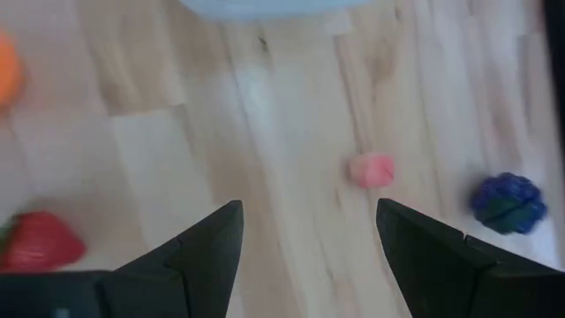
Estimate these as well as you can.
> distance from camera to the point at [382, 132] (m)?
0.225 metres.
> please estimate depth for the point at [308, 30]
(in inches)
8.0 inches.
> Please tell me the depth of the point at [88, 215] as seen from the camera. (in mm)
160 millimetres.
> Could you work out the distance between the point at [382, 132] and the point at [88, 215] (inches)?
8.1 inches.
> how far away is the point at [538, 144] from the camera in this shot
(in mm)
288 millimetres.
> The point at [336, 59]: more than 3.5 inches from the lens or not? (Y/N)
Y.
